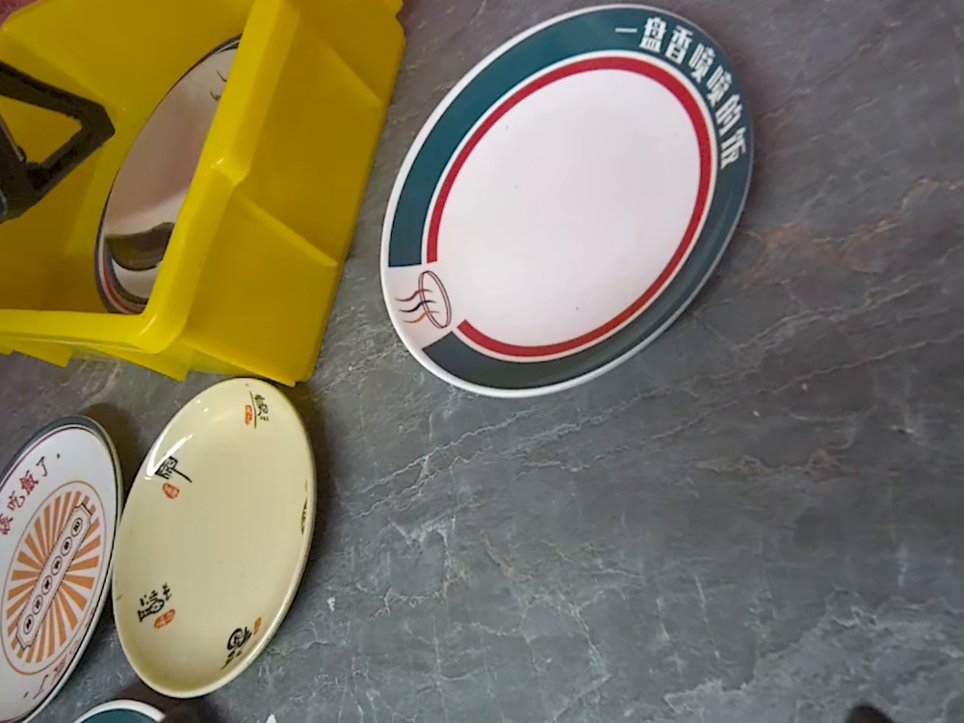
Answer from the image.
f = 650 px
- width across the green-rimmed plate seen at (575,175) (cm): 18.1
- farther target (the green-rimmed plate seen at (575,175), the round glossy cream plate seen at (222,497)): round glossy cream plate
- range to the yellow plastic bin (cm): 32.9
